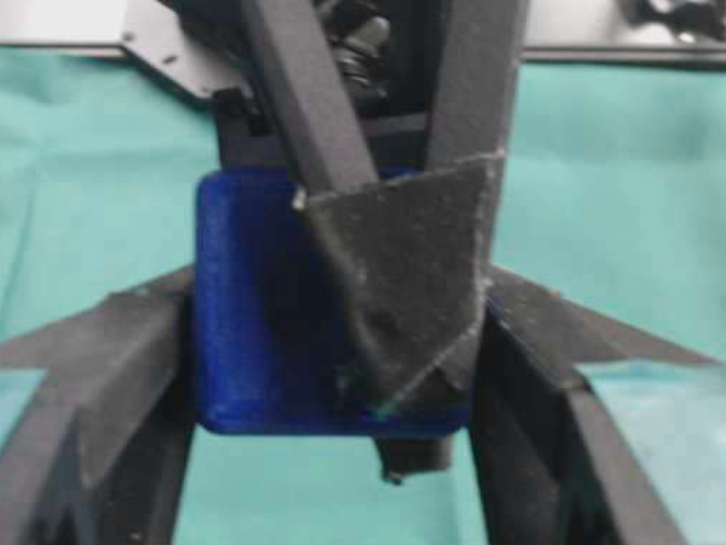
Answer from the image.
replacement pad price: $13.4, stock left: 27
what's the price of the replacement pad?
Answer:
the replacement pad costs $13.4.
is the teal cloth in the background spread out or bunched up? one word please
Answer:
spread
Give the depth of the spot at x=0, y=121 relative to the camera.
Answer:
560 millimeters.
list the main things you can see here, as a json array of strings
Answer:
["blue block", "dark gripper fingers", "dark bars", "teal cloth", "metal rail"]
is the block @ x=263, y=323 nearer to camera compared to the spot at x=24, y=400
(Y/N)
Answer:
N.
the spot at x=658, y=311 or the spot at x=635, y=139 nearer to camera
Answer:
The spot at x=658, y=311.
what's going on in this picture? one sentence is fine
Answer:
a close-up of a shiny blue block among dark gripper parts, with a teal cloth behind it and a metal rail near the top.
